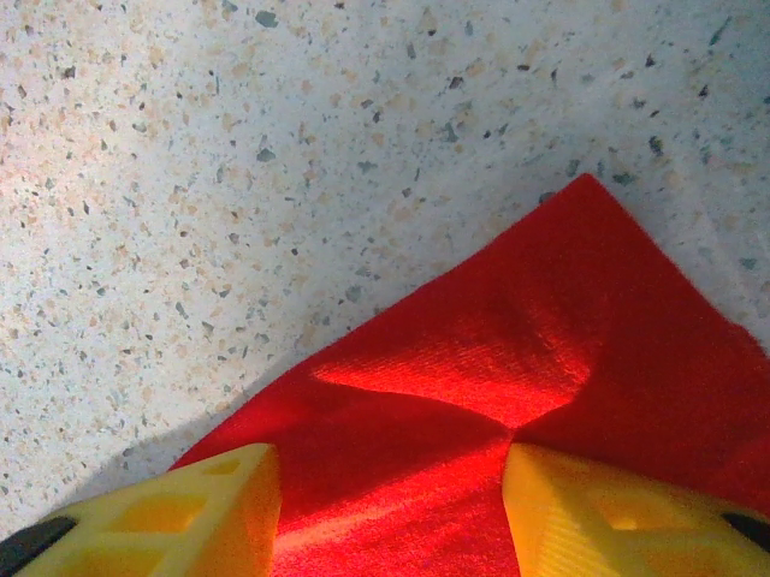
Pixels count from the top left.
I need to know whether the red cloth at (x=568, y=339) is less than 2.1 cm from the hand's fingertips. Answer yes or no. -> No
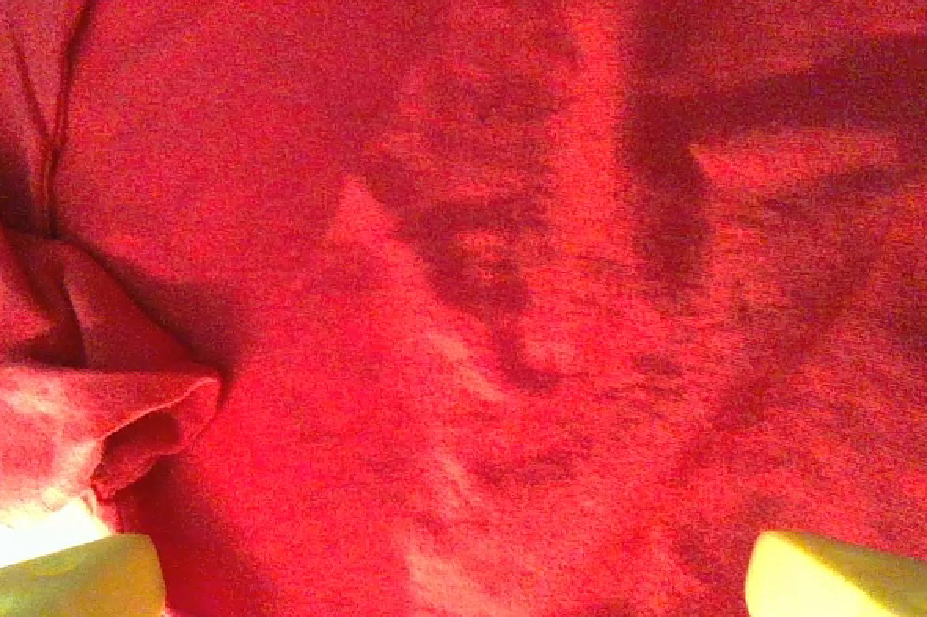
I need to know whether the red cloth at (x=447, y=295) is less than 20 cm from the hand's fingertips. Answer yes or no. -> Yes
